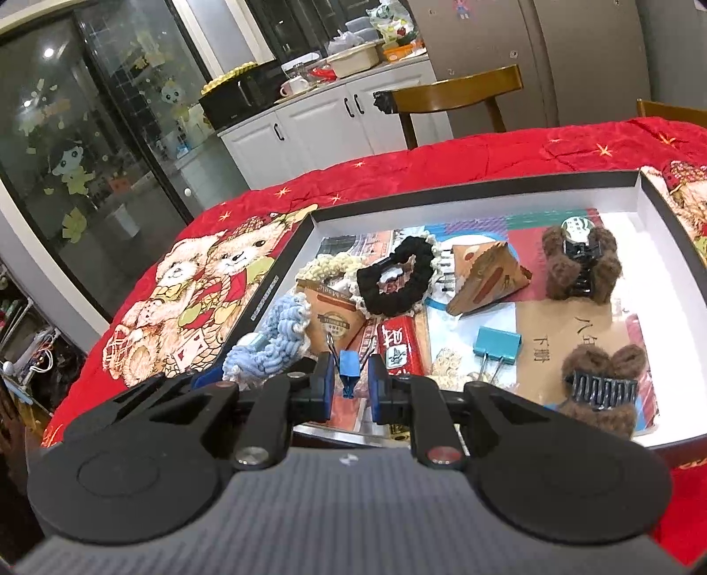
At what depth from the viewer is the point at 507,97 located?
1000mm

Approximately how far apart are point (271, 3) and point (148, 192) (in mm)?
1481

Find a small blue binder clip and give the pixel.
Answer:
(348, 364)

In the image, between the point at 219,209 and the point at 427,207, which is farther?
the point at 219,209

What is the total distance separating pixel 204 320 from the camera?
1.102 ft

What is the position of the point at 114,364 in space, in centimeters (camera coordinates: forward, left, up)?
(34.7, 31.5, -11.2)

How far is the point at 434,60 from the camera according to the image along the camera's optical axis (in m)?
0.996

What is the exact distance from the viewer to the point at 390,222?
304 millimetres

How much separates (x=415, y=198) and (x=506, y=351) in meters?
0.165

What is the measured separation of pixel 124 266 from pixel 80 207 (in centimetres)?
40.2

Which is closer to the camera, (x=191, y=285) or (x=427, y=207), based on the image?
(x=427, y=207)

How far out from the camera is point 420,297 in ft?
0.724

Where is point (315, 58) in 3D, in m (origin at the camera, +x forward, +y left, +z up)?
(1.695, 0.213, 1.376)

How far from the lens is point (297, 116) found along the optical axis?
5.463 feet

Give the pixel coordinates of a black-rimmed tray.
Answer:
[442, 189]

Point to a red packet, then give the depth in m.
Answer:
(395, 347), 0.196 m

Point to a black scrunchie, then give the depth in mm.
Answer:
(395,276), 240 mm

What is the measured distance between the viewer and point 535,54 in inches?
33.02

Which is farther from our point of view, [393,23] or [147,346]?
[393,23]

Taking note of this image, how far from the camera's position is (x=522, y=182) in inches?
9.38

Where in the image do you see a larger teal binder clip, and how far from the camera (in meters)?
[496, 345], 0.173 meters

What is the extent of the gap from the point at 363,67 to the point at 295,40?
707 millimetres
